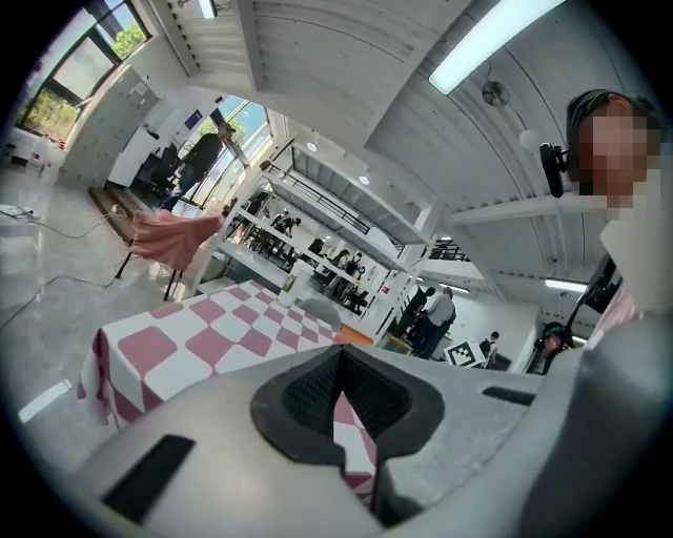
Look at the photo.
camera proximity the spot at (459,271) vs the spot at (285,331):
spot at (285,331)
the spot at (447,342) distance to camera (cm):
401
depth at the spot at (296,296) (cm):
64
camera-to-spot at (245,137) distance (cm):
465
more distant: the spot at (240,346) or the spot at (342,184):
spot at (342,184)
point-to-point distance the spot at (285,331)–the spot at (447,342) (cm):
537
